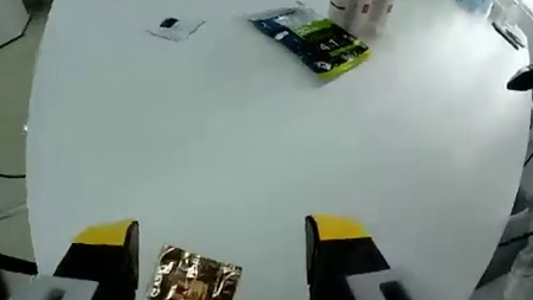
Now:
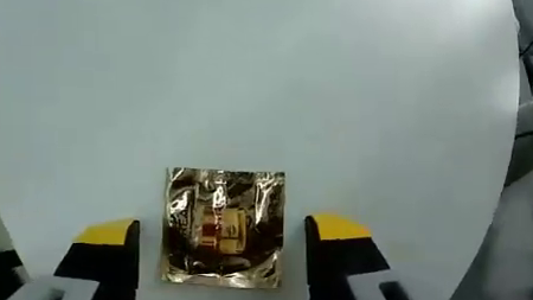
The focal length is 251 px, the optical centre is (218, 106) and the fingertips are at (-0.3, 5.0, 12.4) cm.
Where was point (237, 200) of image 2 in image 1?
[204, 276]
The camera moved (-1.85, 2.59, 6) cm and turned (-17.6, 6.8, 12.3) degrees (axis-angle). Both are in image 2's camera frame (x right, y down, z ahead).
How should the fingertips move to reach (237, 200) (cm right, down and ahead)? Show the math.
In image 1: (204, 276)
Lens distortion: too large to triangulate
Depth by eye ≈ 12.4 cm
Right of the camera ≈ 1.0 cm
Down from the camera ≈ 4.8 cm
Offset = (right, down, depth) − fingertips = (1.0, 4.8, 12.4) − (-0.3, 5.0, 12.4) = (1.3, -0.2, 0.0) cm
Between the fingers? yes
